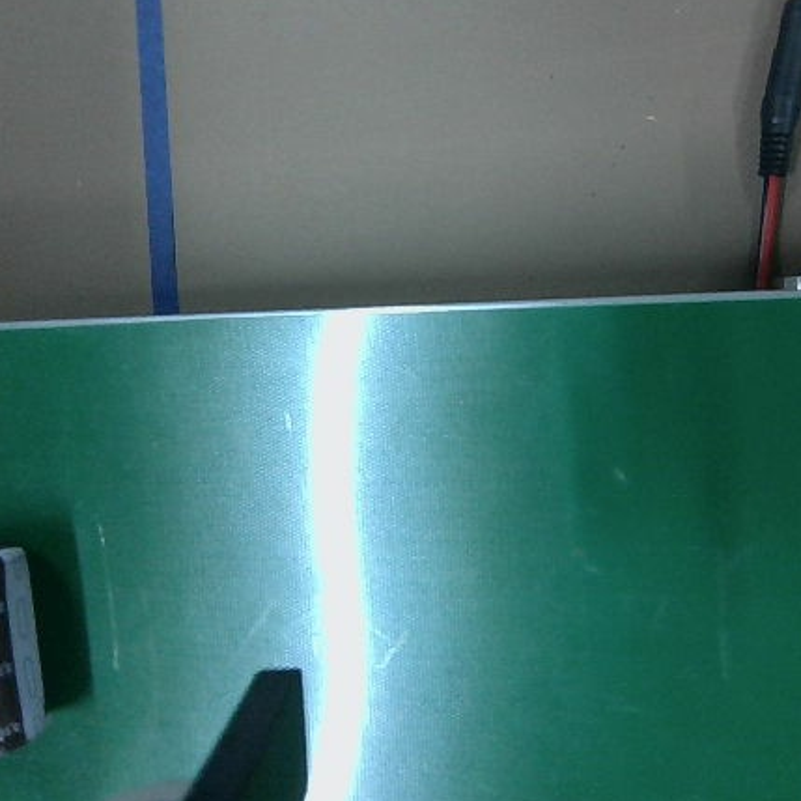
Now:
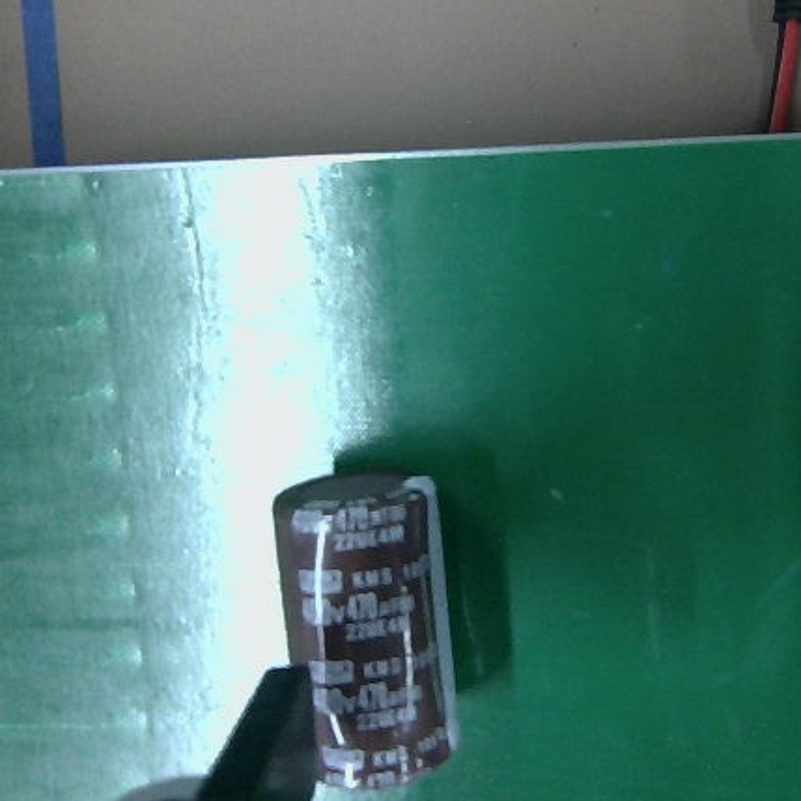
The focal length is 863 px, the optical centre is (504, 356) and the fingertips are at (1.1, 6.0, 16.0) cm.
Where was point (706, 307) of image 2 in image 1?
[678, 431]
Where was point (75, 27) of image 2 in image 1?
[187, 184]
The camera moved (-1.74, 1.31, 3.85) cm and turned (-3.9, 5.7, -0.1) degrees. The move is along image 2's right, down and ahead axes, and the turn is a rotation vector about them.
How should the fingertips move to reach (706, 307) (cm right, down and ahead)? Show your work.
In image 1: (678, 431)
Lens distortion: small
Without the rotation = (678, 431) rotated by (3.9, -5.7, 0.1) degrees = (590, 372)
Disparity in x = 590 - 706 = -116 px
Pixels from centre = 590 - 504 = 86 px
Depth = (focal length * move right - pixels from centre * move ahead) / disparity = (863 * (-1.74) - 86 * 3.85) / (-116) = (-1501.62 - 331.1) / (-116) = -1832.72 / (-116) = 15.8 cm
Right of the camera = (x - centre x) * depth / focal length = (706 - 504) * 15.8 / 863 = 3.7 cm
Down from the camera = (y - centre y) * depth / focal length = (307 - 356) * 15.8 / 863 = -0.9 cm
Offset = (right, down, depth) - fingertips = (3.7, -0.9, 15.8) - (1.1, 6.0, 16.0) = (2.6, -6.9, -0.2) cm
Is that point where the fingertips would close? no
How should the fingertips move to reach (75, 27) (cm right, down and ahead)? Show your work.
In image 1: (187, 184)
Lens distortion: small
Without the rotation = (187, 184) rotated by (3.9, -5.7, 0.1) degrees = (80, 112)
Disparity in y = 112 - 27 = 85 px
Pixels from centre = 112 - 356 = -244 px
Depth = (focal length * move down - pixels from centre * move ahead) / disparity = (863 * 1.31 - (-244) * 3.85) / 85 = (1130.53 - (-939.4)) / 85 = 2069.93 / 85 = 24.4 cm
Right of the camera = (x - centre x) * depth / focal length = (75 - 504) * 24.4 / 863 = -12.1 cm
Down from the camera = (y - centre y) * depth / focal length = (27 - 356) * 24.4 / 863 = -9.3 cm
Offset = (right, down, depth) - fingertips = (-12.1, -9.3, 24.4) - (1.1, 6.0, 16.0) = (-13.2, -15.3, 8.4) cm
Is that point where the fingertips would close? no
